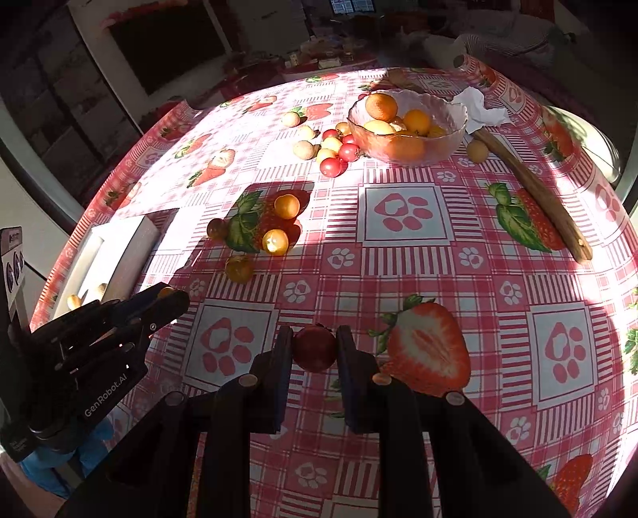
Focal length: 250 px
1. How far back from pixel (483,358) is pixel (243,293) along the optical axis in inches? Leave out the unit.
2.8
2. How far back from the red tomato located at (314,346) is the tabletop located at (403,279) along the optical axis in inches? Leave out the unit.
2.1
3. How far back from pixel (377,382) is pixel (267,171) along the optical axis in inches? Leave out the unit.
7.7
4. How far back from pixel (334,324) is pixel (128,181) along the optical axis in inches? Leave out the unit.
9.6
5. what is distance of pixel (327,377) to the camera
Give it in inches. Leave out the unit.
5.4
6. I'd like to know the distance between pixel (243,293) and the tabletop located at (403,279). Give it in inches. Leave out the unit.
4.7
